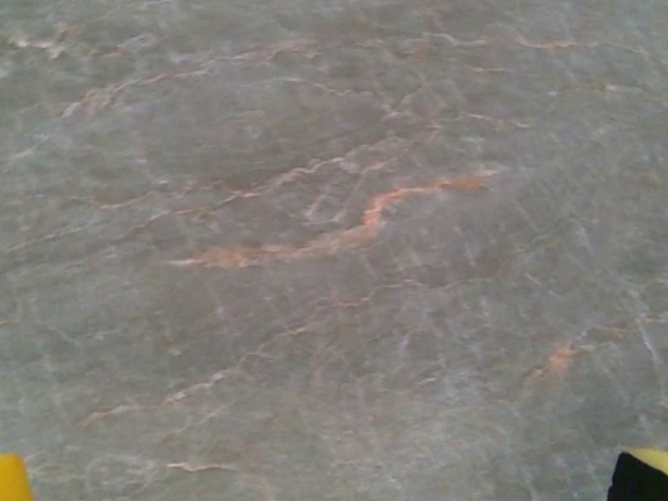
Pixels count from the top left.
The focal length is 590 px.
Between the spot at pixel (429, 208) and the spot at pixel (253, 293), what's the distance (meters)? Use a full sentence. The Euclidean distance from the spot at pixel (429, 208) to the spot at pixel (253, 293) measures 0.105 metres.
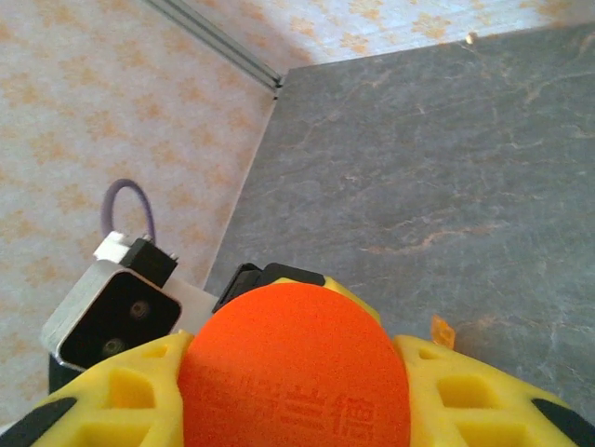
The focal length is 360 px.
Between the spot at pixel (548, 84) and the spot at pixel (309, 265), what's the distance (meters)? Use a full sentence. The Euclidean distance from the spot at pixel (548, 84) to the spot at pixel (309, 265) measures 0.388 metres.
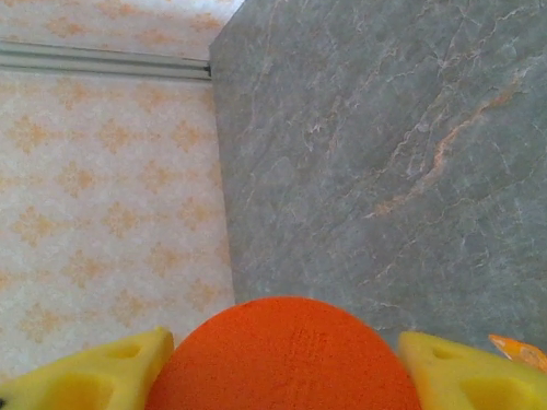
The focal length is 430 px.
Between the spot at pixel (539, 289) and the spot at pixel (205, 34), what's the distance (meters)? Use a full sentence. The Euclidean distance from the spot at pixel (539, 289) to the spot at pixel (205, 34) measures 0.600 metres.
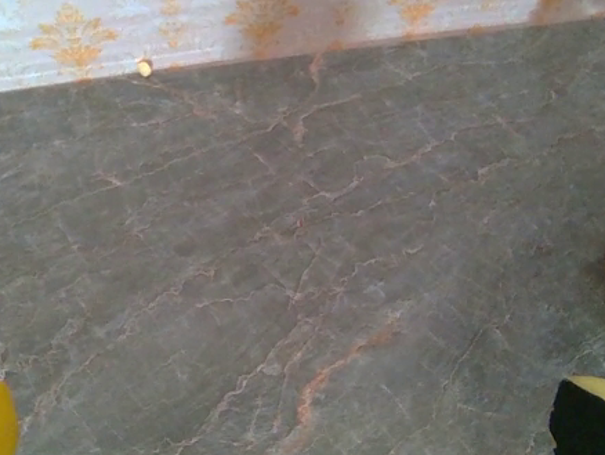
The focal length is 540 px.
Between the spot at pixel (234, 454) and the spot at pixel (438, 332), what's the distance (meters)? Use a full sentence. The Euclidean distance from the spot at pixel (234, 454) to the spot at pixel (438, 332) measures 0.137 metres.
